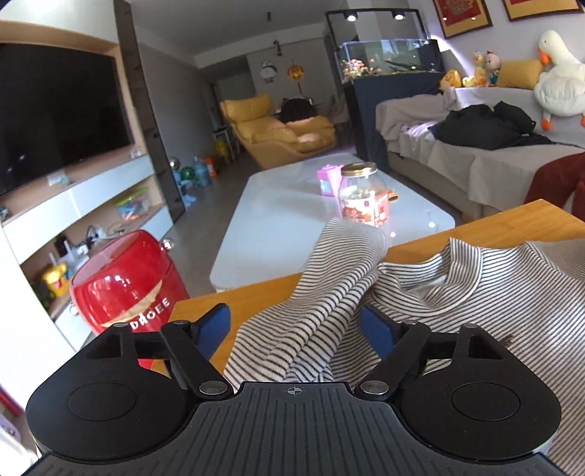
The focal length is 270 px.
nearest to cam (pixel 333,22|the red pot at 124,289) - the red pot at 124,289
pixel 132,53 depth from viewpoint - 1975 mm
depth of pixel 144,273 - 484 mm
